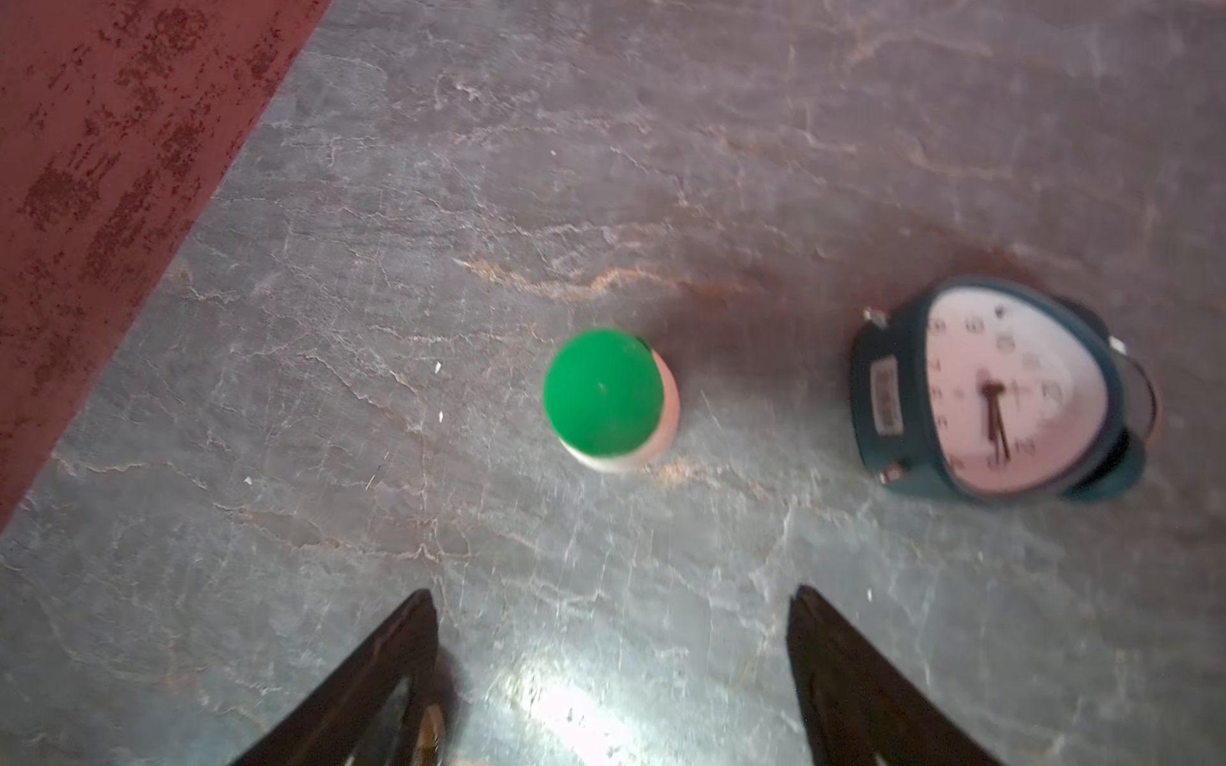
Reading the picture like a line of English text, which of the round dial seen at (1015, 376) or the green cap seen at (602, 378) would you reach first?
The green cap.

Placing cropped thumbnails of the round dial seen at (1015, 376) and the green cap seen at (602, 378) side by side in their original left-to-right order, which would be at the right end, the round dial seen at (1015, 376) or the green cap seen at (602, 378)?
The round dial.

